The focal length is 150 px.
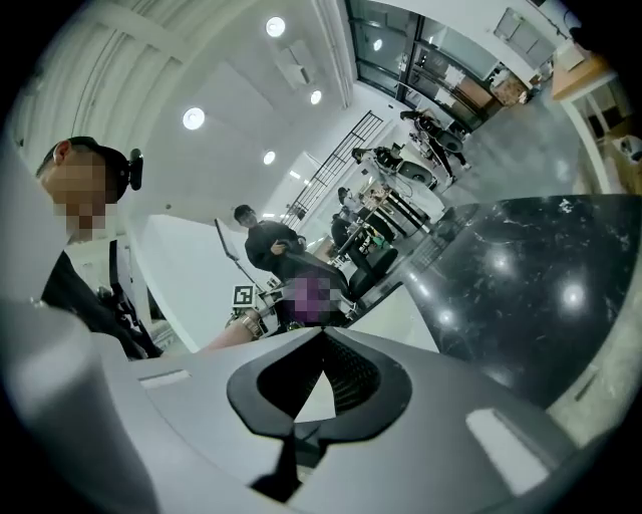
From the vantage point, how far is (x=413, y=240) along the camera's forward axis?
2067mm

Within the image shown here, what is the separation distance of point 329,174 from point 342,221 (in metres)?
2.905

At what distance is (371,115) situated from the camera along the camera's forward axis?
447.2 centimetres

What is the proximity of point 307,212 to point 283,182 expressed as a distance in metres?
1.725

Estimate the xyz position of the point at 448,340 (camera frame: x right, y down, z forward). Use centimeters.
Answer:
(16.7, 11.8, 15.0)

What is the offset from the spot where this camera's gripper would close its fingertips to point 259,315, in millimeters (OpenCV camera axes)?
(-158, 112, 254)

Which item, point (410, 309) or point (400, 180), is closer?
point (410, 309)

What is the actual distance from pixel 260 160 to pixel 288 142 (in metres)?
1.327

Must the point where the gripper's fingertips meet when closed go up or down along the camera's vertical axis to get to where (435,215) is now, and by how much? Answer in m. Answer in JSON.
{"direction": "up", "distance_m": 0.533}

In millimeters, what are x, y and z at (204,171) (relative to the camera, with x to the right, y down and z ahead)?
(-3742, -2560, 3724)

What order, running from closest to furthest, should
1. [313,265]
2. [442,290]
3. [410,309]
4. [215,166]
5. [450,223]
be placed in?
[442,290], [410,309], [450,223], [313,265], [215,166]

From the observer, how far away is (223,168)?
4.141 meters

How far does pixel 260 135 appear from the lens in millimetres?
4194

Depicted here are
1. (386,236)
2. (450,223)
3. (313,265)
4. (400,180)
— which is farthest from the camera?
(386,236)

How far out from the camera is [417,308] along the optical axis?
0.860ft

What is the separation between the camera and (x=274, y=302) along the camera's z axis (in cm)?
38.9

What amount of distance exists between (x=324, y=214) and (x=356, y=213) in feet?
9.661

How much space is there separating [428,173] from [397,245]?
1.345 meters

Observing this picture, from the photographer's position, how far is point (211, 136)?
123.28 inches

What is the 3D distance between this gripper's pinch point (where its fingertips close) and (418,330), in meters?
0.219

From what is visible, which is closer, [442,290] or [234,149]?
[442,290]

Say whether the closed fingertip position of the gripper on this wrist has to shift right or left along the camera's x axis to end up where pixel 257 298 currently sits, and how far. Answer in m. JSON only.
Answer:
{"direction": "left", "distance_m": 0.163}

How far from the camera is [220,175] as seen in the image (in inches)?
166.85

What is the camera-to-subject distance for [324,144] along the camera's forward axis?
17.521 ft

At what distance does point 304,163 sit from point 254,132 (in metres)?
2.306

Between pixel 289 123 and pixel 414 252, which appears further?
pixel 289 123

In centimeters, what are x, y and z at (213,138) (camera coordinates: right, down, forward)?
(-320.4, -334.1, 322.1)
